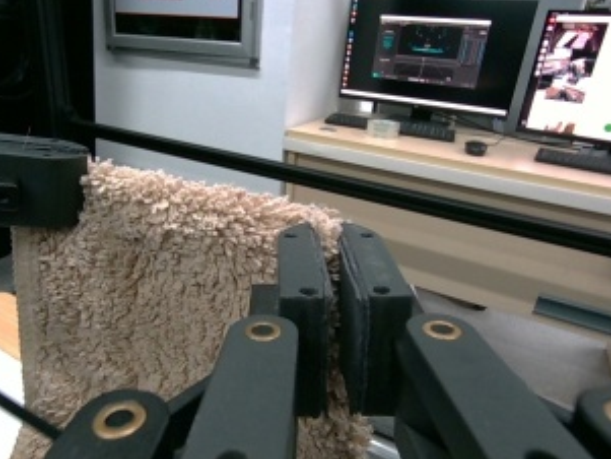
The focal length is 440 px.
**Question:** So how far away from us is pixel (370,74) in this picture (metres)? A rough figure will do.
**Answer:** 1.66 metres.

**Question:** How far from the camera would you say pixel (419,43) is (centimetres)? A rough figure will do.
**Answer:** 155 centimetres.

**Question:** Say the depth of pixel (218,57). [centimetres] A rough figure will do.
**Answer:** 141 centimetres.

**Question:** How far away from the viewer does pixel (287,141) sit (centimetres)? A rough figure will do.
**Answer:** 141 centimetres.

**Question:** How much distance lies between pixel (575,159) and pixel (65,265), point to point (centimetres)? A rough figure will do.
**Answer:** 140 centimetres.

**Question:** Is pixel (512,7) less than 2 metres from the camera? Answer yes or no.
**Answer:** Yes.

